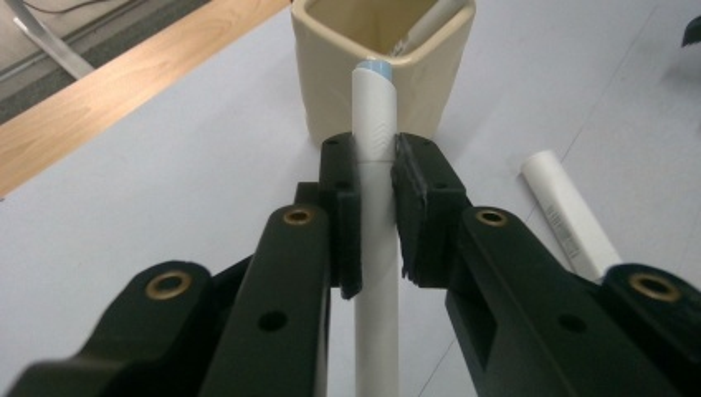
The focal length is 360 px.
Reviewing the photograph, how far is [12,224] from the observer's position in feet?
0.794

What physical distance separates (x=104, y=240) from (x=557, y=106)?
1.179 feet

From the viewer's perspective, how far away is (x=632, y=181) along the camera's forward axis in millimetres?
262

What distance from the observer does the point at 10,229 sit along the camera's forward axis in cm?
24.0

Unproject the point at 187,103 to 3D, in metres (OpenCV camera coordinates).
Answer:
(-0.136, -0.080, 0.299)

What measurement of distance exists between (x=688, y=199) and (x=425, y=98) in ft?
0.700

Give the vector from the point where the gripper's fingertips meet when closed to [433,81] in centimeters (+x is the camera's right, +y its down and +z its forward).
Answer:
(4.2, -6.1, 9.3)

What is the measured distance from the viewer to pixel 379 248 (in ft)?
0.308

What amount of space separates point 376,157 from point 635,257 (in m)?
0.232

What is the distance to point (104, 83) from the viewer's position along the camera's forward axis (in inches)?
13.36

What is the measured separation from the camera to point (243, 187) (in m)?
0.258

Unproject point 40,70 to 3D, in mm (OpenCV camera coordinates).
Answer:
(-1072, -443, 1232)

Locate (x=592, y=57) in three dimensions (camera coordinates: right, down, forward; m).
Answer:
(0.227, -0.132, 0.333)

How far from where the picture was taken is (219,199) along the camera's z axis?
254mm

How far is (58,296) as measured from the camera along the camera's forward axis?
0.218 meters

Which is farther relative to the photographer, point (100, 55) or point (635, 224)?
point (100, 55)

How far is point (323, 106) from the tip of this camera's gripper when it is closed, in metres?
0.126

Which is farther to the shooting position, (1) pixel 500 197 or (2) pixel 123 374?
(1) pixel 500 197

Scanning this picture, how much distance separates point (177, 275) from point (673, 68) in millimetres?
438

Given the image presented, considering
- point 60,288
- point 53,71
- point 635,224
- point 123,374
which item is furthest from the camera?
point 53,71

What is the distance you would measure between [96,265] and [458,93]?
0.979ft

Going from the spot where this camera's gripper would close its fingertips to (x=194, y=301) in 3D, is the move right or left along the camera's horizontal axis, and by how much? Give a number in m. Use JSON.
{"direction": "left", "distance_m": 0.030}

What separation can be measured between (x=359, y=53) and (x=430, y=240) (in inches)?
4.67

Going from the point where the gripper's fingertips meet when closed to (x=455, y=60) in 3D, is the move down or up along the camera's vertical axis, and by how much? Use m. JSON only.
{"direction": "up", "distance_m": 0.075}

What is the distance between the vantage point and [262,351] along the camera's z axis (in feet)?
0.153

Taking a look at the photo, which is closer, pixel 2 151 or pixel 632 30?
pixel 2 151

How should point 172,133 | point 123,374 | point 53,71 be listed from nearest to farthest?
point 123,374, point 172,133, point 53,71
